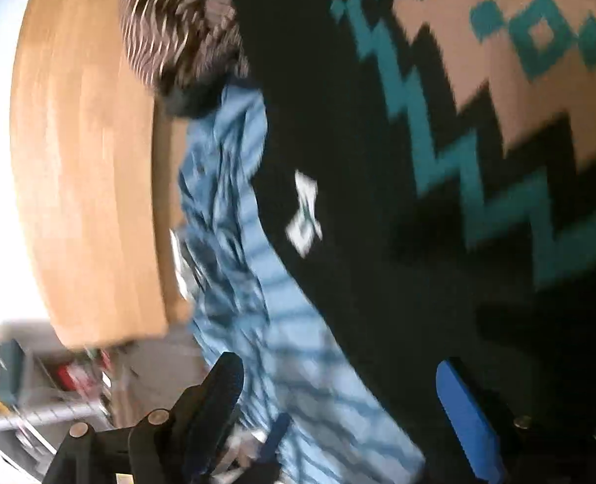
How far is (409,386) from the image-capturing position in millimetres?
163

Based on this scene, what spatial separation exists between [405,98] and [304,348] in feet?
0.79

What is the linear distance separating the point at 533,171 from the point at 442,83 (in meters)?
0.06

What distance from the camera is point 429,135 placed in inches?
5.04

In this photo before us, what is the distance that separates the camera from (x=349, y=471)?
24.8 cm

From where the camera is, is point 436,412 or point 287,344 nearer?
point 436,412

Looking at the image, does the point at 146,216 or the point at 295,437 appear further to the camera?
the point at 146,216

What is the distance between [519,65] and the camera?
79 millimetres

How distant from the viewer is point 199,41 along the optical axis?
0.27m

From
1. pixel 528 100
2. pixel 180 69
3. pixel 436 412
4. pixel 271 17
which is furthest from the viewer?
pixel 180 69

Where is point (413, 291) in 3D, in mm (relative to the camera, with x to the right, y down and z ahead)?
(62, 26, 153)

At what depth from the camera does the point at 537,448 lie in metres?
0.05

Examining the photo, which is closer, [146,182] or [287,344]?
[287,344]

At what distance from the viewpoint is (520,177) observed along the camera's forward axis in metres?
0.09

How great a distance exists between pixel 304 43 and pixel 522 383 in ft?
0.83

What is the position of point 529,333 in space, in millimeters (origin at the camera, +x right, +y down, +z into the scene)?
(94, 36, 93)

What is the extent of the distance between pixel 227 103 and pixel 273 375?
0.36 meters

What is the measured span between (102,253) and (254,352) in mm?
413

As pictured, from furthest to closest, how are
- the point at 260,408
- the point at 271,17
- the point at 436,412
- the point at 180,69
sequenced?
the point at 260,408 → the point at 180,69 → the point at 271,17 → the point at 436,412

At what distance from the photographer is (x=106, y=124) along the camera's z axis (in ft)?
1.54

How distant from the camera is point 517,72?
81 millimetres

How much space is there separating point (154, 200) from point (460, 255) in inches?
23.63

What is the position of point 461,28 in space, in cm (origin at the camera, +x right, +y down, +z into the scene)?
(6.8, -9.9, 9.6)
